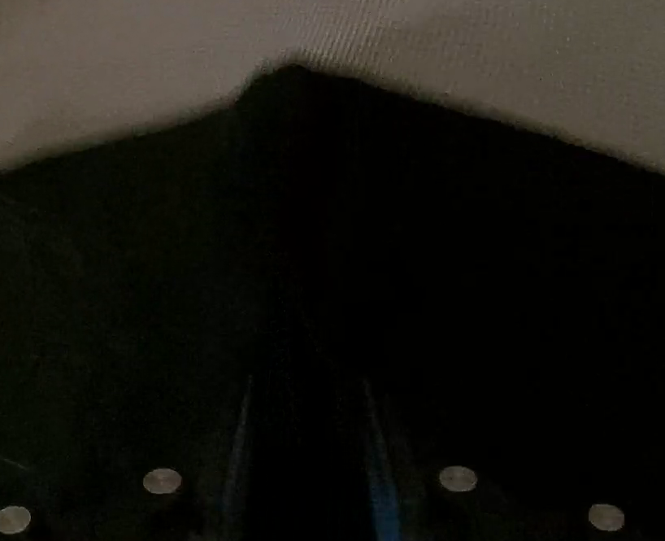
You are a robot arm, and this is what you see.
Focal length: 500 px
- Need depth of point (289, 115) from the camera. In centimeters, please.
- 16.8cm
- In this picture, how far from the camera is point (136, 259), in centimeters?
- 18.9cm
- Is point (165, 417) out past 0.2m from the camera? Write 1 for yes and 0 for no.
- 0
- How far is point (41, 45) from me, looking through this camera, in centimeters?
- 30.7cm
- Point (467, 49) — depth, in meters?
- 0.174m
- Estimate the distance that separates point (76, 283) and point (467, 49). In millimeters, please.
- 187mm
